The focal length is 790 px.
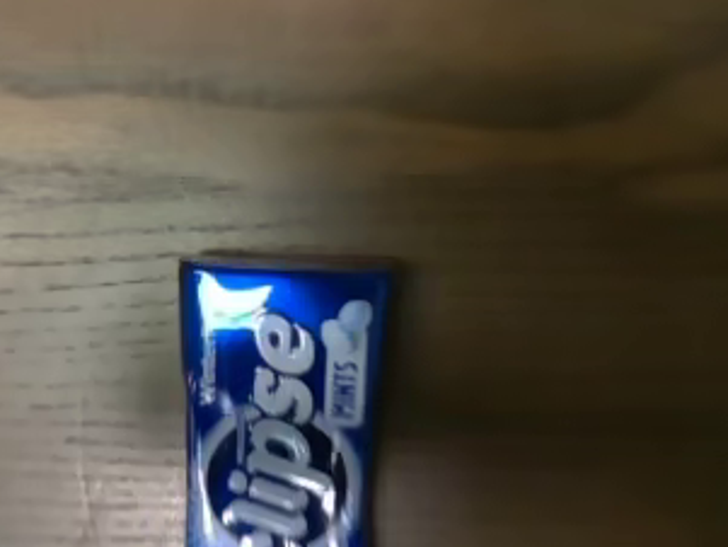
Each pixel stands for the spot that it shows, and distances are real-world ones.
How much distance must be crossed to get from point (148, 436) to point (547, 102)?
107 mm

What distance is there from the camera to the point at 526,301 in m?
0.166

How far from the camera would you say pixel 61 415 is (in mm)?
163

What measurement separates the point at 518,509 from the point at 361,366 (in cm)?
5.4

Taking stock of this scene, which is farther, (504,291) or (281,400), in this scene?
(504,291)

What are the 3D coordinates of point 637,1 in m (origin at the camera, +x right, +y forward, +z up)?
(0.052, 0.162, 0.052)

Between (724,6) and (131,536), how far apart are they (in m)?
0.161

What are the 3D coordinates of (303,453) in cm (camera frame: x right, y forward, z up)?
(-1.1, 14.4, -3.3)

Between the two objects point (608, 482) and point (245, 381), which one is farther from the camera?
point (608, 482)

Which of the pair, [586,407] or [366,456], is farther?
[586,407]

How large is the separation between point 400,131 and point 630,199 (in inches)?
1.89

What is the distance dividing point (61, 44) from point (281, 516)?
0.103m

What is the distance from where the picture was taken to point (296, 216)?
162mm

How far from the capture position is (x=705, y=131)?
165mm

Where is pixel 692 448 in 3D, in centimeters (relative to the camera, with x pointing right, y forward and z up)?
(6.8, 17.0, -3.7)

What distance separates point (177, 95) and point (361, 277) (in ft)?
0.180

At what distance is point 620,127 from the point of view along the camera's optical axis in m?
0.164

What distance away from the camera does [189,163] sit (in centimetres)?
16.0

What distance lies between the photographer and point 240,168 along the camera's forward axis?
0.161 meters

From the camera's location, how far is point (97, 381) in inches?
6.40

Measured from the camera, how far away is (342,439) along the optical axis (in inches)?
5.68
